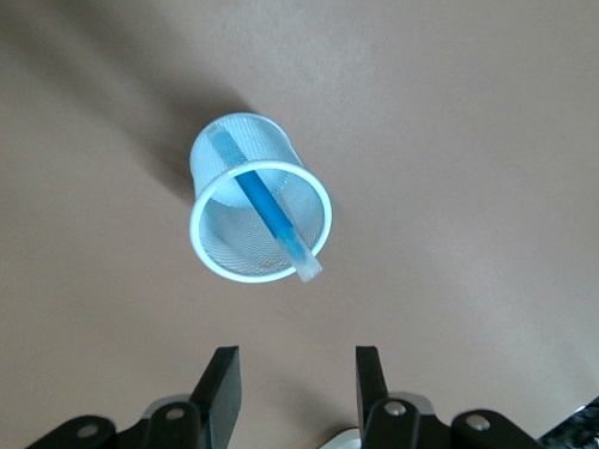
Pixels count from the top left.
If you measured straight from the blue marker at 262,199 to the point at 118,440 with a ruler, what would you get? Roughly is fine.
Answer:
20 cm
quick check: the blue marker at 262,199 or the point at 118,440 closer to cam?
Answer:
the point at 118,440
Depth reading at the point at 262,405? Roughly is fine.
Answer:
52 cm
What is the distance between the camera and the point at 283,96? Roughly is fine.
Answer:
35 cm
